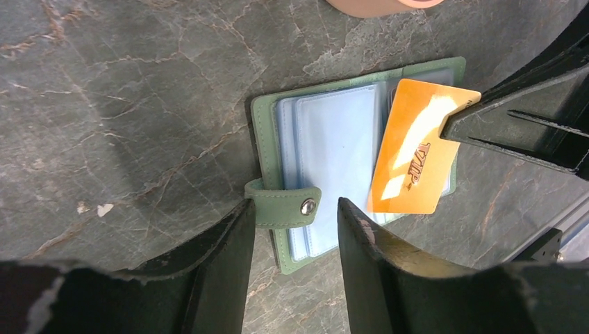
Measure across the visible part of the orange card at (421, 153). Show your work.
Real size ≈ 8.3 cm
Edges: (406, 213), (440, 85)
Apparent size = sqrt((440 - 406)^2 + (213 - 85)^2) = 132 px
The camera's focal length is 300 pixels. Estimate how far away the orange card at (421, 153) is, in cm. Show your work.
Depth = focal length * real size / apparent size = 300 * 8.3 / 132 = 18.9 cm
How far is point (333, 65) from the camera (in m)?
0.164
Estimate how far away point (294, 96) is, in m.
0.156
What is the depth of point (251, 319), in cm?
17.8
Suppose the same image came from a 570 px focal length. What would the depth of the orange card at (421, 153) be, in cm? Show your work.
Depth = focal length * real size / apparent size = 570 * 8.3 / 132 = 35.8 cm
